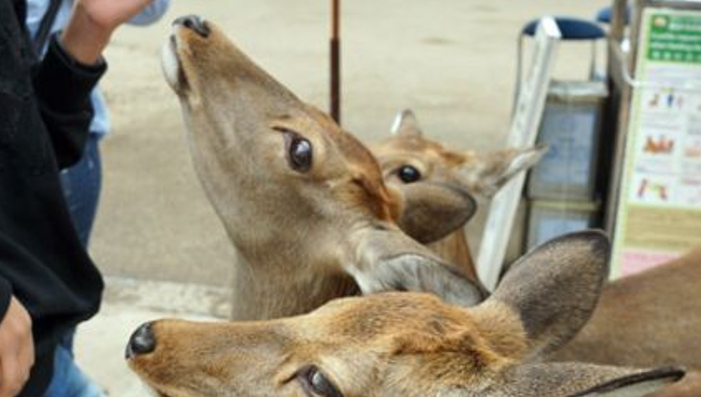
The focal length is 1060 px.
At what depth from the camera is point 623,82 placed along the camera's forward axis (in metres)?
5.44

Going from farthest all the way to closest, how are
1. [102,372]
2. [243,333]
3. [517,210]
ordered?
[517,210], [102,372], [243,333]

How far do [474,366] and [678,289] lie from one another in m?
2.10

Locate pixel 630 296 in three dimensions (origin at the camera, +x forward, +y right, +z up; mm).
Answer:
(3569, 932, -328)

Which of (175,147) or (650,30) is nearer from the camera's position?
(650,30)

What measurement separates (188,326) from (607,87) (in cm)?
446

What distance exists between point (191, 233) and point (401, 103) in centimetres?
306

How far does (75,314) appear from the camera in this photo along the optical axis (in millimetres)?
1779

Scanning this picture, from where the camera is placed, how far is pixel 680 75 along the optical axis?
509cm

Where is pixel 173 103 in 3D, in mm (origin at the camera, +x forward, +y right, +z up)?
(9302, -1546, 822)

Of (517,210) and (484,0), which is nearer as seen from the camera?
(517,210)

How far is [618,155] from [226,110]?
3166mm

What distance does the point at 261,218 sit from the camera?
102 inches

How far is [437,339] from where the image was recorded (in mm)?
1783

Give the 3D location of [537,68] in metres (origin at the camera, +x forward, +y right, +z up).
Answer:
(5.17, 0.89, 0.62)

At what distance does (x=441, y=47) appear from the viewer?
1211cm

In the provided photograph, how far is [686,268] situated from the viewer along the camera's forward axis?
12.5 feet

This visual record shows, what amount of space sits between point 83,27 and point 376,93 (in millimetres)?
7420

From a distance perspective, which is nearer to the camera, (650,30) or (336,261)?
(336,261)

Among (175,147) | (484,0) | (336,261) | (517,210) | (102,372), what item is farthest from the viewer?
(484,0)

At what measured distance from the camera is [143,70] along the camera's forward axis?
33.9ft

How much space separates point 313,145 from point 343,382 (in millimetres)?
903

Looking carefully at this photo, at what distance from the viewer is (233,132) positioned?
8.35ft
